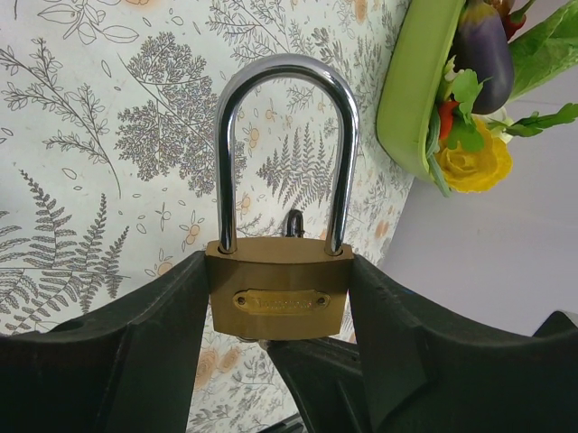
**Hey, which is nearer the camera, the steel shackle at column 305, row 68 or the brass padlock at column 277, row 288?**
steel shackle

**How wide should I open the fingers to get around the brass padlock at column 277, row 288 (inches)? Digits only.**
1.8

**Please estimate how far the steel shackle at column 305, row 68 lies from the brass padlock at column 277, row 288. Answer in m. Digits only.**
0.079

